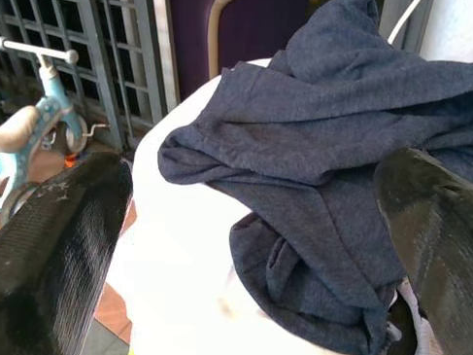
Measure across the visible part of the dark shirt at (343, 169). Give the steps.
Physical size ≈ 15.8 cm
Endpoints: (239, 276), (449, 61)
Size in the image = √((449 - 239)² + (276 - 61)²) = 301 px
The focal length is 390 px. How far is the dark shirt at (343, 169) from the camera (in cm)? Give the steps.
Distance = focal length · physical size / size in the image = 390 · 15.8 / 301 = 20.5 cm
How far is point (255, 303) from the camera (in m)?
0.187
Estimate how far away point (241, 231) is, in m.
0.188
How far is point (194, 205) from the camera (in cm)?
22.2
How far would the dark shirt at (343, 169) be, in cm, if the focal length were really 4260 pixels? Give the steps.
Distance = focal length · physical size / size in the image = 4260 · 15.8 / 301 = 223.6 cm
